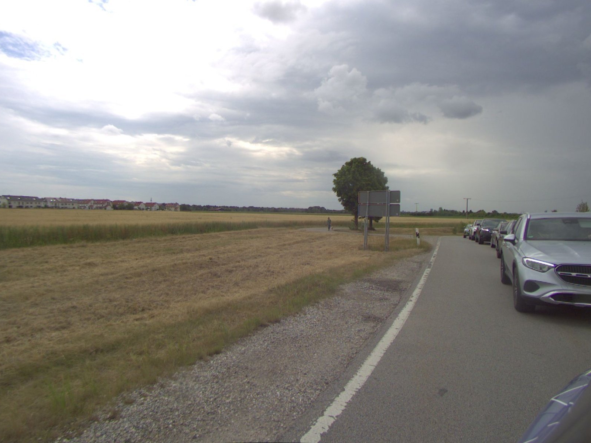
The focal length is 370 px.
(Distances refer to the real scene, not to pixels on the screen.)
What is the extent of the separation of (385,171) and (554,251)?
152 feet

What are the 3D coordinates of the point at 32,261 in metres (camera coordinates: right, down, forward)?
(-8.06, 1.19, 10.70)

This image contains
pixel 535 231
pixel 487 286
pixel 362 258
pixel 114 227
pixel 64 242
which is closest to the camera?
pixel 535 231

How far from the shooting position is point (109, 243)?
17.1 meters

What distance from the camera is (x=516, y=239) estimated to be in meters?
7.17

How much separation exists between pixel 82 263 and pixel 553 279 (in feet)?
37.6

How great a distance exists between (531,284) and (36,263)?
1214cm

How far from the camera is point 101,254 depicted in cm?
1241

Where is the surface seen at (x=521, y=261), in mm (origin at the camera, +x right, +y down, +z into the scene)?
(3568, 614, 6118)

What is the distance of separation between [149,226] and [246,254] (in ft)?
36.9

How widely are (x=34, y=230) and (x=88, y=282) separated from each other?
35.1 ft

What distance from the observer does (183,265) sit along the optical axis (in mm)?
10651

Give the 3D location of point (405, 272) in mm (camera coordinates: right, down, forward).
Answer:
(2997, 1355, 10344)

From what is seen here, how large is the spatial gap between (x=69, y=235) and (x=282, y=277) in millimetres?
13769

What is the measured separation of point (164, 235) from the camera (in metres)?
22.7

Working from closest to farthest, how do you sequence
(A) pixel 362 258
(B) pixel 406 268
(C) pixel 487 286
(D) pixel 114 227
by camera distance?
(C) pixel 487 286 → (B) pixel 406 268 → (A) pixel 362 258 → (D) pixel 114 227

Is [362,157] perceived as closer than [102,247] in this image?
No

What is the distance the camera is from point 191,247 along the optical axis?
16.6 m

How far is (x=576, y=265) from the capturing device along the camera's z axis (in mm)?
5520

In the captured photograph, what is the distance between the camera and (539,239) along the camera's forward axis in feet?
21.2

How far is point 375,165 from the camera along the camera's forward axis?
48.9 metres

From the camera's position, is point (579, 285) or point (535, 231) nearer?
point (579, 285)

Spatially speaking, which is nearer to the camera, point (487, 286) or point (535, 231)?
point (535, 231)
